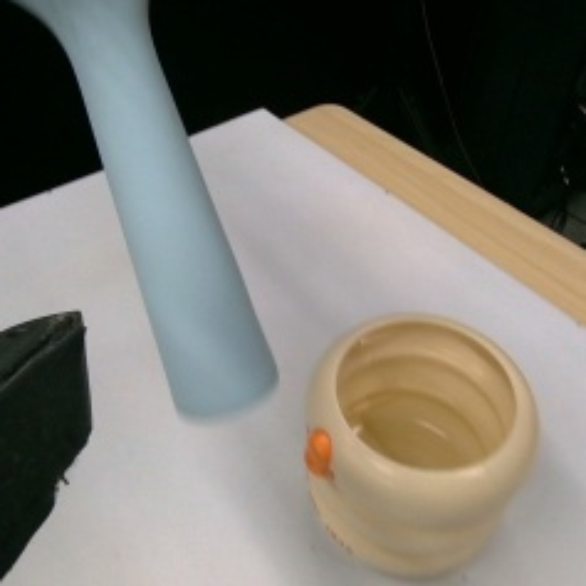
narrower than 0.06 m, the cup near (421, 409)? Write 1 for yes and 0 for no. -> 0
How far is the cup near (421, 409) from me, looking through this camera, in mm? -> Its depth is about 286 mm.
